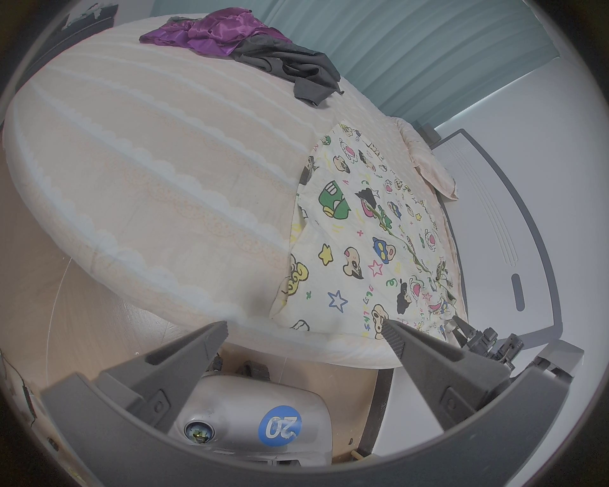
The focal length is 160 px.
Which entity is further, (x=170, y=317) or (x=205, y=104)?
(x=205, y=104)

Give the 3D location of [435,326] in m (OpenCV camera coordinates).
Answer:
(0.297, 0.190, 0.286)

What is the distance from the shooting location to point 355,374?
0.641 m

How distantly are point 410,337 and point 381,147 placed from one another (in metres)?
0.570

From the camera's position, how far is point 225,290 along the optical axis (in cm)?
11.7

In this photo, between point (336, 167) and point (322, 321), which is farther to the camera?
point (336, 167)

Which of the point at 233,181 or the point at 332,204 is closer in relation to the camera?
the point at 233,181

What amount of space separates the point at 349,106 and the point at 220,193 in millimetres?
607

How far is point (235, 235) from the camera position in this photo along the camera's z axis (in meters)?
0.131

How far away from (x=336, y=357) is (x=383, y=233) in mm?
193

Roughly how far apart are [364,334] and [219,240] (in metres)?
0.180

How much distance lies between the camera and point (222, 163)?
14.4cm

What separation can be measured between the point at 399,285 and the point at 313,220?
7.09 inches

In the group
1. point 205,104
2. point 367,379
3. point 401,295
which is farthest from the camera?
point 367,379

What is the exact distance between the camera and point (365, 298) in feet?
0.615

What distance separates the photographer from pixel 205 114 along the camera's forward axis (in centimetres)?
14.9

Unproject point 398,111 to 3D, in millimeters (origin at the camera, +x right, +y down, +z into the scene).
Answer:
(871, -1219, 1128)

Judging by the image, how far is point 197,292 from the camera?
107 mm

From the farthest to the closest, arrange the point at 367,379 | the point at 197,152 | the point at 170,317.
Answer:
the point at 367,379
the point at 197,152
the point at 170,317

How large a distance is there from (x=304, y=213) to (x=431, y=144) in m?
1.607

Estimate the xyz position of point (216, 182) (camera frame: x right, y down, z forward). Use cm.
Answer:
(-8.0, -5.6, 13.5)

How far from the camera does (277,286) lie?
0.138 metres

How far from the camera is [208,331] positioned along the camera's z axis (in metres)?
0.074
